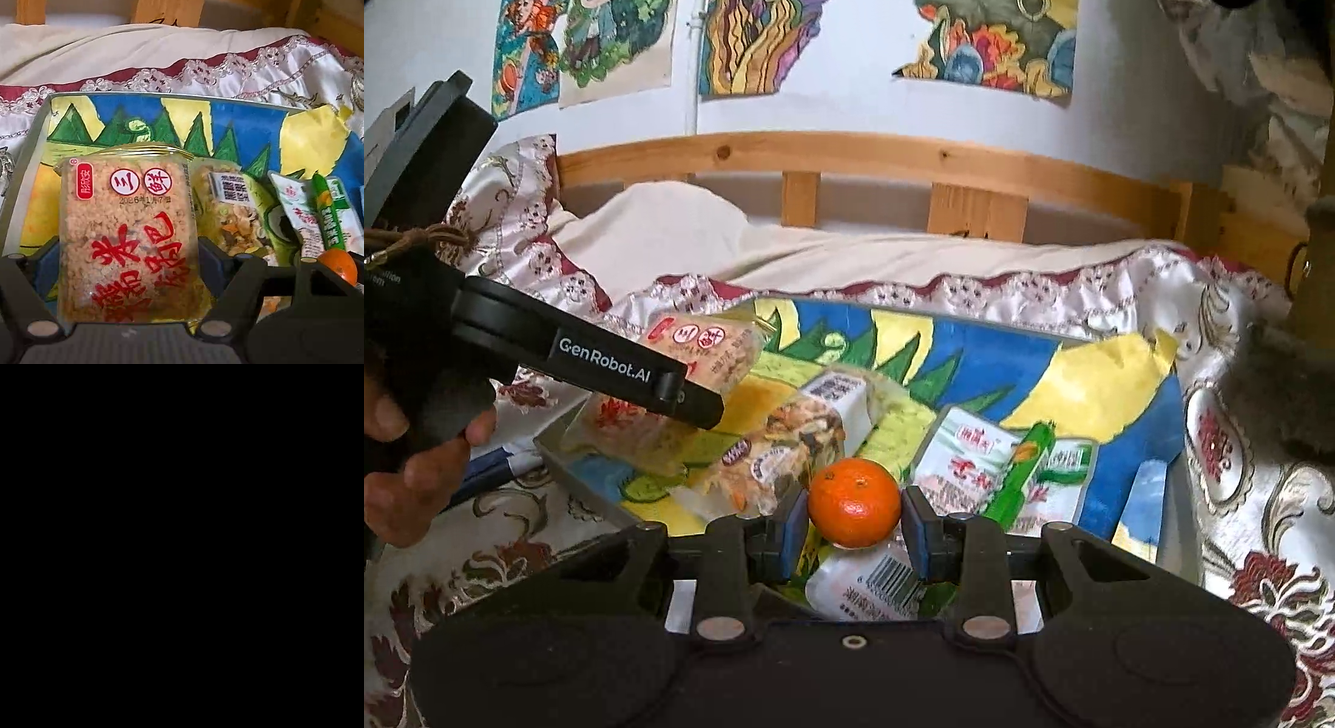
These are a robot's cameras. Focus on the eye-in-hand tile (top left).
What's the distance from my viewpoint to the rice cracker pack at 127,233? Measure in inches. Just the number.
5.6
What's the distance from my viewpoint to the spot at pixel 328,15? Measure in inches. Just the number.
19.3
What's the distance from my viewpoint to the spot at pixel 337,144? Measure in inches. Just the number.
12.8
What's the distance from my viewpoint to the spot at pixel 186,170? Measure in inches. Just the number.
6.6
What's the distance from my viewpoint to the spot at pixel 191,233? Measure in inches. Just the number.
5.9
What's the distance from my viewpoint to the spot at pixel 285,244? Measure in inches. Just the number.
9.4
